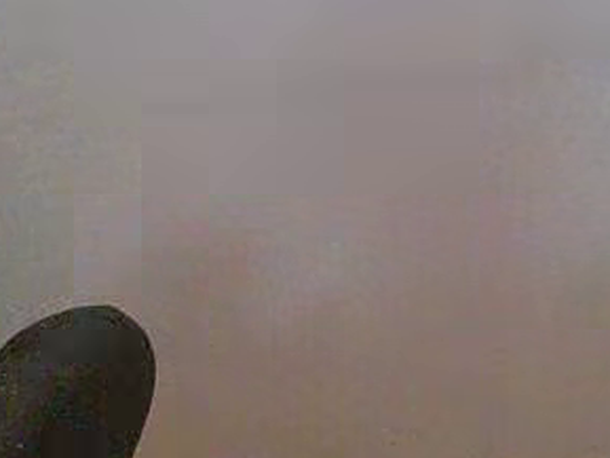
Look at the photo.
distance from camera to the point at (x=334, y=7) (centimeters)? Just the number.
42
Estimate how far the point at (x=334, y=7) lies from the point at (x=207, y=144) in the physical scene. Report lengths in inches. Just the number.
4
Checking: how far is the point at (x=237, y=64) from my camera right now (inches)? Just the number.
17
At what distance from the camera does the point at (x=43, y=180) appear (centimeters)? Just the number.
47
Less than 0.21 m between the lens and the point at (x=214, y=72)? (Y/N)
N
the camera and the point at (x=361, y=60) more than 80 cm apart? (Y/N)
N
